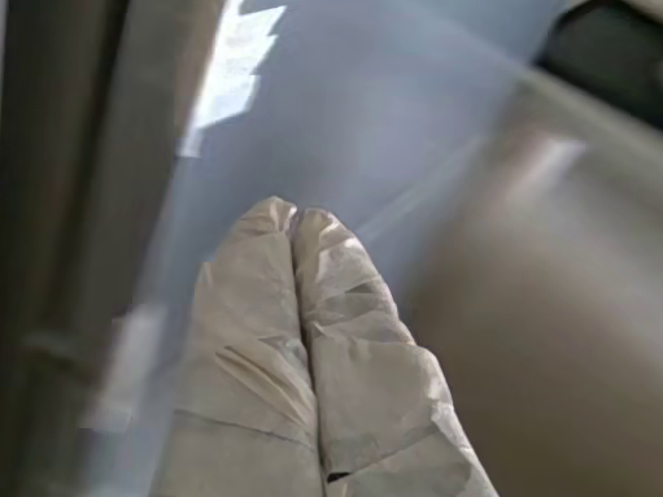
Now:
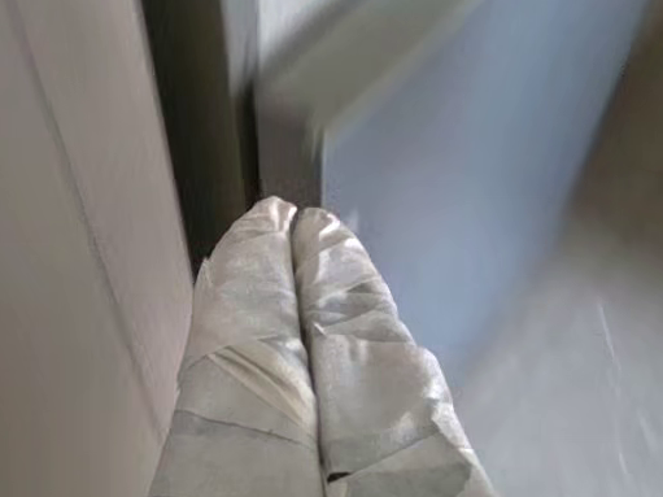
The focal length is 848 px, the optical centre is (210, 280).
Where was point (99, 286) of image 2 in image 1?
out of view
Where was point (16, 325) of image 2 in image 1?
out of view
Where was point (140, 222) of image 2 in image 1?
out of view
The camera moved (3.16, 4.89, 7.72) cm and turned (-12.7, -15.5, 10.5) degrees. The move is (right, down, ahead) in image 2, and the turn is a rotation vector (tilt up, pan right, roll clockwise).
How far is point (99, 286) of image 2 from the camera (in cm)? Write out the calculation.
In image 1: out of view, so can't triangulate
Depth ~ 49.2 cm
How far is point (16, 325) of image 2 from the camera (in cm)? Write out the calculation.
In image 1: out of view, so can't triangulate
Depth ~ 44.4 cm
